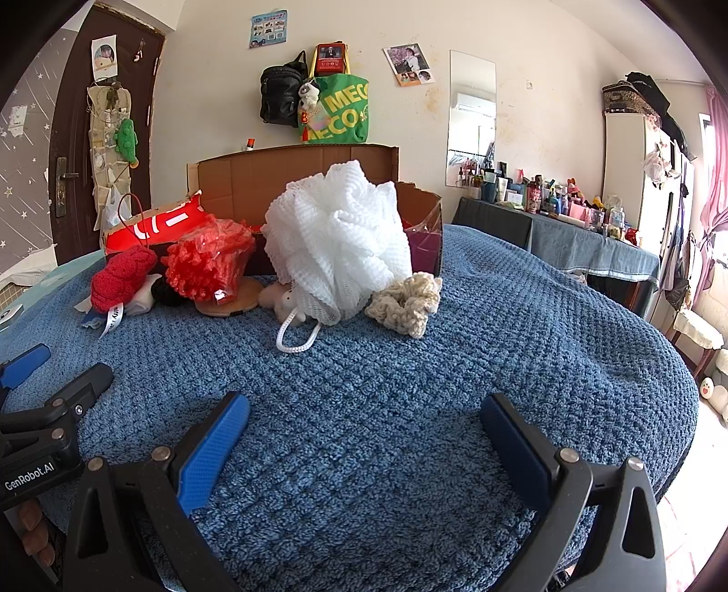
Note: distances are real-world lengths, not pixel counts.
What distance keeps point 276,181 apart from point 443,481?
0.47 meters

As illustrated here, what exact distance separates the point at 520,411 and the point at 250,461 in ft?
0.36

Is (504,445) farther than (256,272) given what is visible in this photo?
No

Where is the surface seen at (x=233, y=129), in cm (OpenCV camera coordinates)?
(-69.8, -99.0, 111.1)

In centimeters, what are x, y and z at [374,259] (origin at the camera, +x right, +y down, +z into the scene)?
(0.5, -3.2, 15.4)

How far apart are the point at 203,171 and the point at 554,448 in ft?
1.84

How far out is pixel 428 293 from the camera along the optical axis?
0.15m

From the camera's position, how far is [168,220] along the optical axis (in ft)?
1.07

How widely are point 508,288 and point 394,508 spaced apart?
21.0cm

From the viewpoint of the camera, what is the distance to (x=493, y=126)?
1.20m

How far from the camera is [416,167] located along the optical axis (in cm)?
130.8

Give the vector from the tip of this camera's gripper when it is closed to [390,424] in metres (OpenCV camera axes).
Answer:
(0.008, 0.004, -0.030)

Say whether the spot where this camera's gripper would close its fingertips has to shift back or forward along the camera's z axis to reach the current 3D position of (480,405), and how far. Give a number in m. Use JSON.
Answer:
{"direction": "back", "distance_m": 0.022}

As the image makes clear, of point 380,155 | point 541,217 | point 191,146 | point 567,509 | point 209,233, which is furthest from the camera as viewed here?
point 191,146

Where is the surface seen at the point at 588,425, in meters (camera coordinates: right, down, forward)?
(0.102, 0.050, 0.090)

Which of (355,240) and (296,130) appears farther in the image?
(296,130)

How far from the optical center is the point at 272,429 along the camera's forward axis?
0.308 ft

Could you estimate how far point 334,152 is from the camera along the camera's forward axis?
1.321ft

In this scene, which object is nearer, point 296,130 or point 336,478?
point 336,478

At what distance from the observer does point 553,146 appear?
1.24 m

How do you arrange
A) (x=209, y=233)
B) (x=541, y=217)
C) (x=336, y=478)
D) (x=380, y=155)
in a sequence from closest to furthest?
(x=336, y=478), (x=209, y=233), (x=380, y=155), (x=541, y=217)

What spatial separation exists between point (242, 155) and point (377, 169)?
9.21 inches

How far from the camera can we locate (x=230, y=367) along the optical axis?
4.94 inches

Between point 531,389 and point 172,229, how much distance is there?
1.479 ft

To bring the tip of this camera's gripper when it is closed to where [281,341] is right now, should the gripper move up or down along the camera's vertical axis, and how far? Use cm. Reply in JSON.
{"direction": "up", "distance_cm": 2.3}

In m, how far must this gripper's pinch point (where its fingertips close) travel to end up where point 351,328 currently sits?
0.04

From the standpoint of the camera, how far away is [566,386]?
113mm
